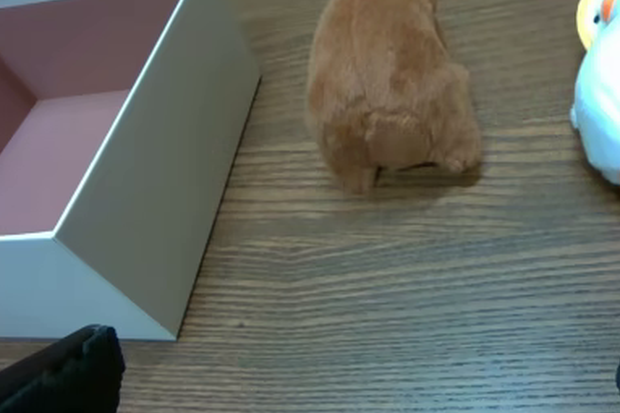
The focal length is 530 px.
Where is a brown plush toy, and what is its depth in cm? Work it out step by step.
Location: (390, 115)
Endpoints: (307, 94), (453, 62)
Size in the image = sqrt((453 - 307)^2 + (94 - 62)^2) = 149 px
True size ≈ 6.9 cm
Depth = focal length * true size / size in the image = 530 * 6.9 / 149 = 24.5 cm
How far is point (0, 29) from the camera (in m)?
0.35
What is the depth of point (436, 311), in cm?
23.0
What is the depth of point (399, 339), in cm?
22.5
